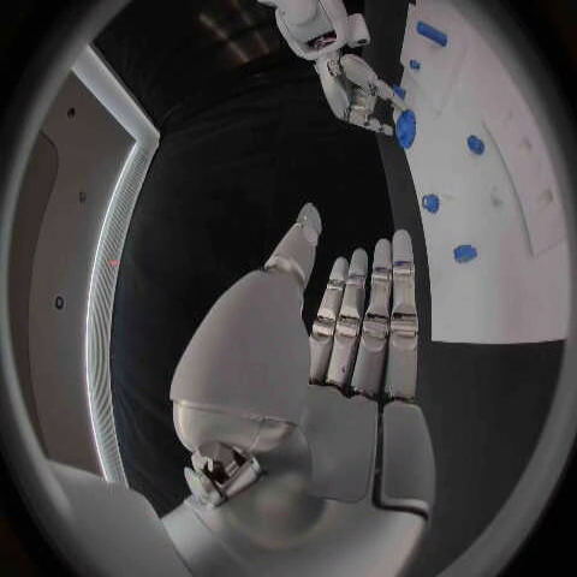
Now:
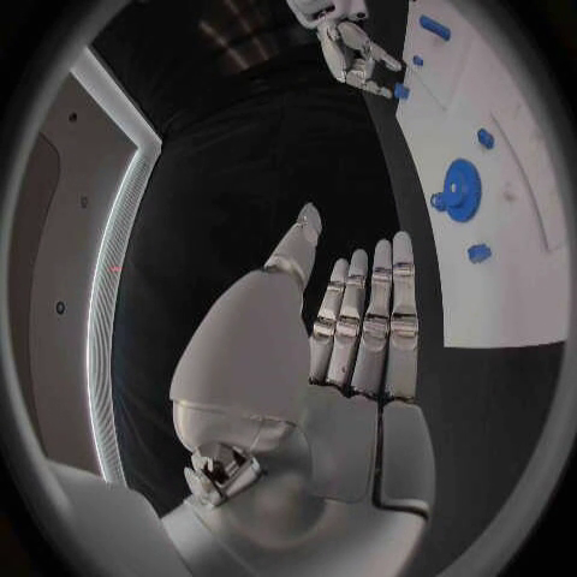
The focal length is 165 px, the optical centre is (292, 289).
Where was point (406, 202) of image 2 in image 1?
[401, 202]
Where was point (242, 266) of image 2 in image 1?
[241, 265]
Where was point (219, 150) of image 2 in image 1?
[217, 145]
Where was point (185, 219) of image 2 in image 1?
[184, 214]
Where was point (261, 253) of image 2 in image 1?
[260, 252]
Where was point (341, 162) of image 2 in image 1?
[339, 159]
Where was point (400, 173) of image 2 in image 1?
[396, 174]
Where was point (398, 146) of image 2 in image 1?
[394, 146]
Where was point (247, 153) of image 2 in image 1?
[245, 148]
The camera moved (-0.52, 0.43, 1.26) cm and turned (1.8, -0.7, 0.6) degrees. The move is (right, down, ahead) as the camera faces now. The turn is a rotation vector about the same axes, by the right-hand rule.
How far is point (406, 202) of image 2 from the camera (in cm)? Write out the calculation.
In image 1: (401, 202)
Lens distortion: too large to triangulate
Depth by eye ≈ 28.3 cm
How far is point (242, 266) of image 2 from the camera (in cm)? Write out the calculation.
In image 1: (241, 265)
Lens distortion: small
Corrected for the turn = (241, 265) rotated by (-1.8, 0.7, -0.6) degrees = (243, 271)
Disparity in y = 271 - 266 = 5 px, too small to triangulate
Depth by eye ≈ 64.3 cm
